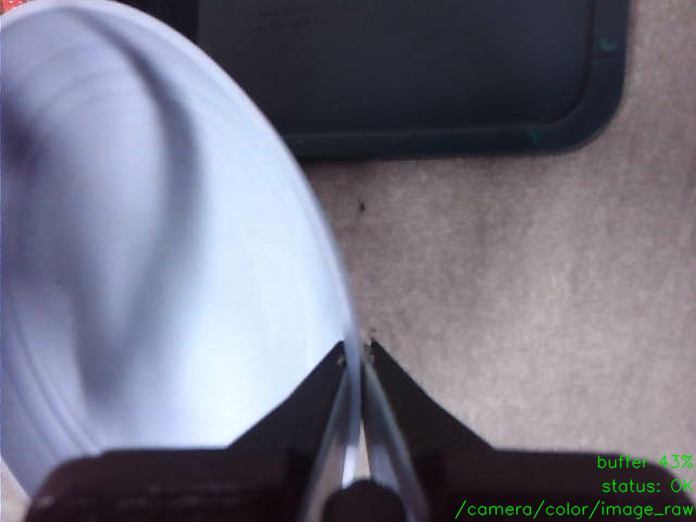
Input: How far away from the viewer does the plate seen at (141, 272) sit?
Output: About 17.6 centimeters
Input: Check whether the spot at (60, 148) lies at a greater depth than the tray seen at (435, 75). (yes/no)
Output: No
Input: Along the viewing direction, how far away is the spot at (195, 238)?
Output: About 16.3 centimeters
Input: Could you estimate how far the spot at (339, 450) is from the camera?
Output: About 10.5 centimeters
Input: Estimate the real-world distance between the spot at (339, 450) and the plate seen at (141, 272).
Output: About 10.8 centimeters
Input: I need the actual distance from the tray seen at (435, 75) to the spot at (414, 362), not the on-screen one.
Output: About 13.0 centimeters
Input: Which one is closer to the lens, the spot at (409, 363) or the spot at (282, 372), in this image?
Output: The spot at (282, 372)
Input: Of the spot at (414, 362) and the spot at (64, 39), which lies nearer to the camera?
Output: The spot at (64, 39)
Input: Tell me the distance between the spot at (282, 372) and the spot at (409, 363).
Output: About 8.8 centimeters
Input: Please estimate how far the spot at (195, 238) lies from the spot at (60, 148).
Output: About 5.9 centimeters
